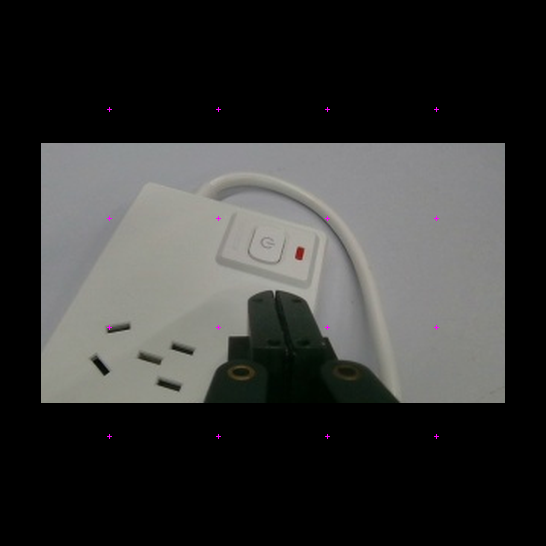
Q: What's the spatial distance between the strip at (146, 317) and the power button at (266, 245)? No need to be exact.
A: 2 inches
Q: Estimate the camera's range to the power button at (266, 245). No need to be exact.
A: 5 inches
